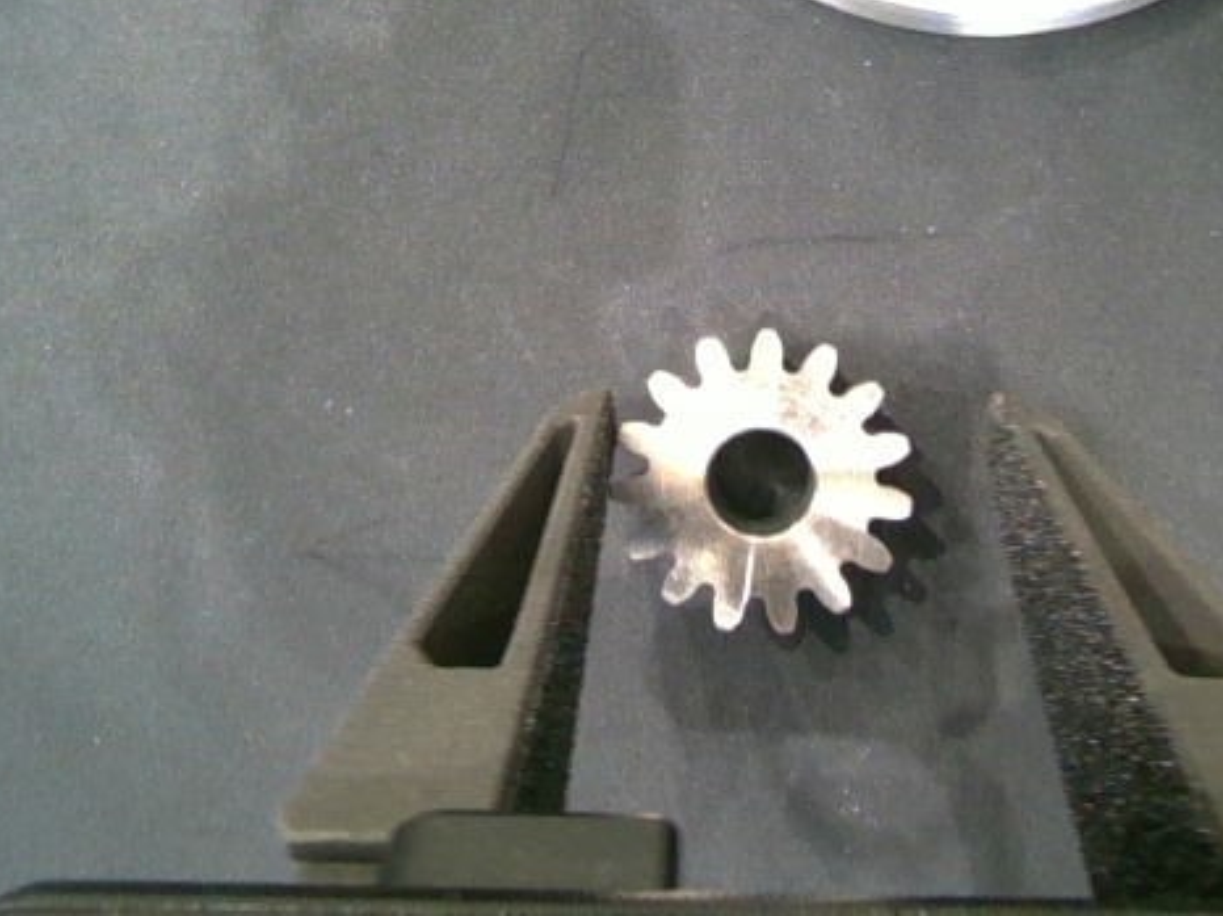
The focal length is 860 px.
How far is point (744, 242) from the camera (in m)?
0.14
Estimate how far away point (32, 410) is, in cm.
14.4
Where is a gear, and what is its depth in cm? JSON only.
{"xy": [759, 494], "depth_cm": 12.9}
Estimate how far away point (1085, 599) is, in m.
0.09
